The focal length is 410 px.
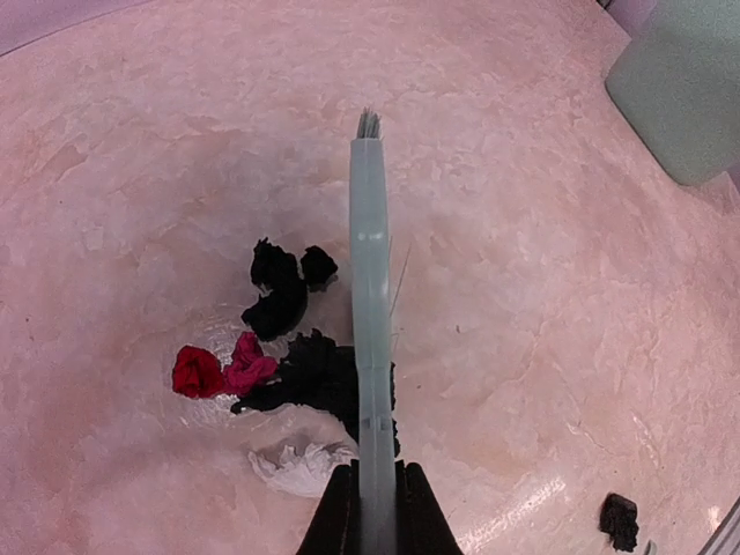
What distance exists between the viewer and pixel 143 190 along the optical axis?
0.24 metres

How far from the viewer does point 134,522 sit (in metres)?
0.17

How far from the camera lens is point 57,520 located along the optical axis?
15.9 centimetres

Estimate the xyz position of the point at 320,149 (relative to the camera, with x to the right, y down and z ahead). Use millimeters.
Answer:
(-36, -91, 280)

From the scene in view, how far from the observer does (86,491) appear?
0.17m

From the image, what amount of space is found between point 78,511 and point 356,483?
206 mm

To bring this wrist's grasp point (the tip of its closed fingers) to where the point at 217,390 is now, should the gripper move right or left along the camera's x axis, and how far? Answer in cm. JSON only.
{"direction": "left", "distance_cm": 8.4}

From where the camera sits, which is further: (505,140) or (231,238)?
(505,140)

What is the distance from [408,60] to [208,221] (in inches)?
9.10

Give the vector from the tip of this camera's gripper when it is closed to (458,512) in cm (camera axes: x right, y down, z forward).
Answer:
(5.1, 8.9, 11.9)

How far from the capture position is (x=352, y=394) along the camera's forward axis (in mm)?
212

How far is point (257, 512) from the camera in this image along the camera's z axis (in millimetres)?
192

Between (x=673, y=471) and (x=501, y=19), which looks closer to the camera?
(x=673, y=471)

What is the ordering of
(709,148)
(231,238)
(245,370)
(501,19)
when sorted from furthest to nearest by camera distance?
(501,19) > (709,148) > (231,238) > (245,370)

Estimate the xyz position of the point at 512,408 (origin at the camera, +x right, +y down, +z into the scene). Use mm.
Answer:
(91, 84, 242)

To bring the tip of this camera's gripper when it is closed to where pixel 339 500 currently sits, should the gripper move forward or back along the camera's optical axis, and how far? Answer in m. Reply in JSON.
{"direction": "back", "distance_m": 0.019}

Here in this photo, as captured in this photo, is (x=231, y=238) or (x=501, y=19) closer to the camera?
(x=231, y=238)

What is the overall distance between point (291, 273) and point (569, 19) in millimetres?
548

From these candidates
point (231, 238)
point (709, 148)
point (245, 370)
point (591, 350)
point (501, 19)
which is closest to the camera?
point (245, 370)

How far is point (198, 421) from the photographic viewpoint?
0.666 feet

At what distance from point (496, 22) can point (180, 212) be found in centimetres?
40.5

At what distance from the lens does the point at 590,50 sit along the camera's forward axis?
1.427 feet

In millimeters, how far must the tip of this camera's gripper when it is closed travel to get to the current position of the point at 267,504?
137

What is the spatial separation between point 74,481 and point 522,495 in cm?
27.3

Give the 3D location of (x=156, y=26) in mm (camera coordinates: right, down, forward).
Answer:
(-203, -238, 298)

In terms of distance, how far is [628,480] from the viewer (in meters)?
0.24

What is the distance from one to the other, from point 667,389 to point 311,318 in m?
0.30
